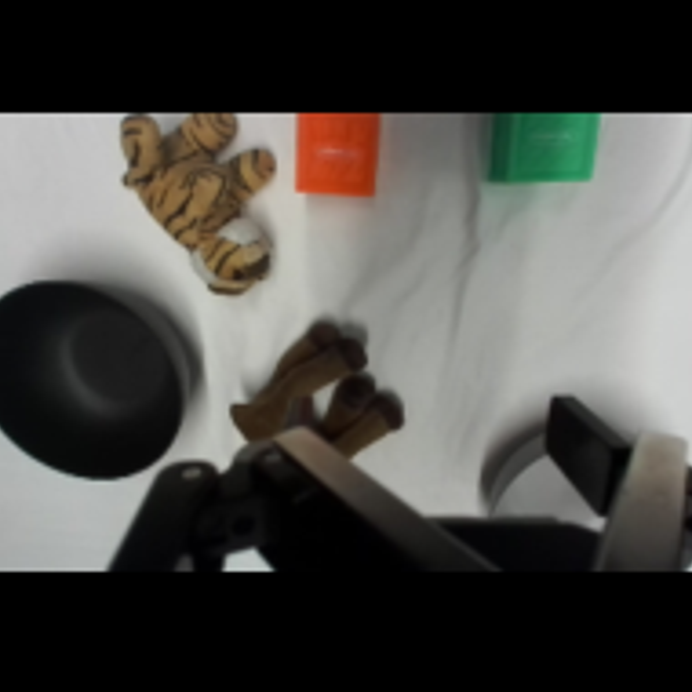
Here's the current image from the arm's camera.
Operator: Is the brown plush animal near <296, 391> less than 600 mm from the camera?
Robot: Yes
Operator: Locate a striped tiger toy and estimate the distance from the camera (millimeters).
Robot: <194, 191>, 309 mm
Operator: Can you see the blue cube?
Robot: No
Operator: Give the pixel coordinates of the red block.
Robot: <336, 154>
Operator: Camera distance of the black bowl?
Robot: Around 420 mm
